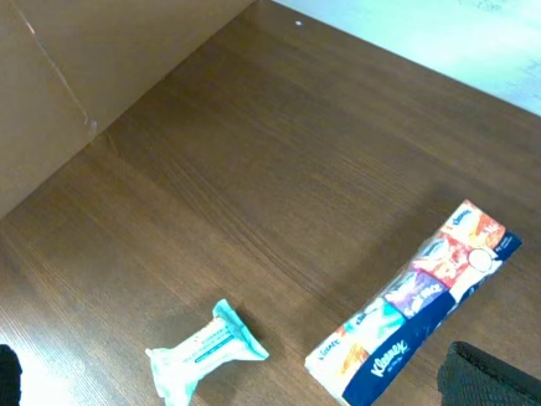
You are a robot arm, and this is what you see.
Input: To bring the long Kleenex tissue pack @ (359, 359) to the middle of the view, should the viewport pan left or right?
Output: right
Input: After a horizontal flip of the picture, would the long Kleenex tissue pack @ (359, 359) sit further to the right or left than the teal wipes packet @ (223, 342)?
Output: left
